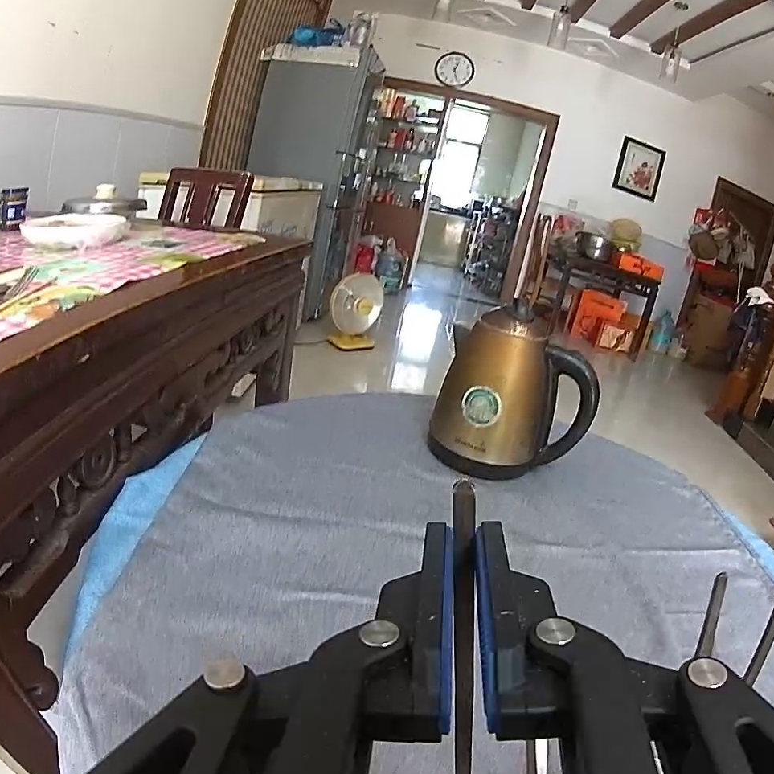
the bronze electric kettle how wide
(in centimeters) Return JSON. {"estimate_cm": 20.7}
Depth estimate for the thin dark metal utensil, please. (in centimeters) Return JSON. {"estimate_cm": 11.3}
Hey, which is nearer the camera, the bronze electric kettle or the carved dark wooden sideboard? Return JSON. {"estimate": "carved dark wooden sideboard"}
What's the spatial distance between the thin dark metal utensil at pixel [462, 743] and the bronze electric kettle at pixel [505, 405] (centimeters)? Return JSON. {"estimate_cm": 53.0}
